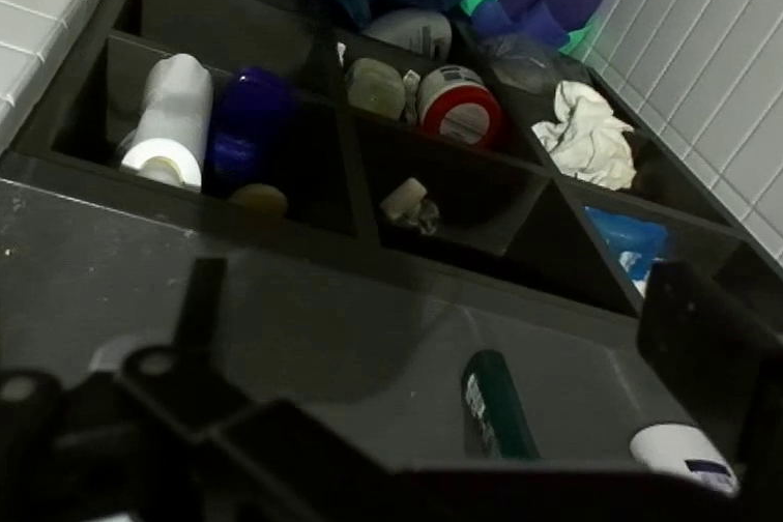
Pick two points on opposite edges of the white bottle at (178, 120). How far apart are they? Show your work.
True size ≈ 5.5 cm
Edges: (143, 109), (207, 129)
Size in the image = √((207 − 143)² + (129 − 109)²) = 67 px
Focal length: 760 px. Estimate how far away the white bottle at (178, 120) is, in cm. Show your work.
Depth = focal length × true size / size in the image = 760 × 5.5 / 67 = 62.4 cm
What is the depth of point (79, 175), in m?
0.501
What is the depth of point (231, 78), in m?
0.754
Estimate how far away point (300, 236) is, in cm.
53.7
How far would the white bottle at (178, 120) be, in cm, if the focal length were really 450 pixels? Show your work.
Depth = focal length × true size / size in the image = 450 × 5.5 / 67 = 36.9 cm
